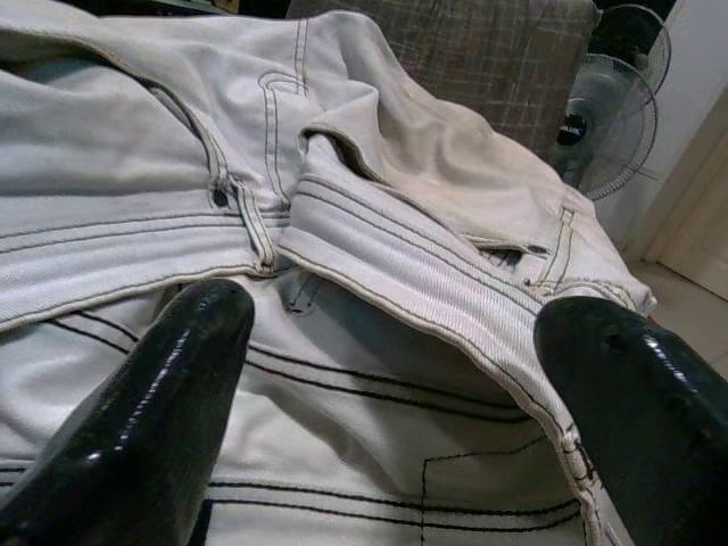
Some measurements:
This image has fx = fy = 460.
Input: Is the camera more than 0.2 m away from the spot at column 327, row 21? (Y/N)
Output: Y
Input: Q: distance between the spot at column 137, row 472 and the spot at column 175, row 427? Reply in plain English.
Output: 0.007 m
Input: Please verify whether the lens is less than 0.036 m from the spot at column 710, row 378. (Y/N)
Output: N
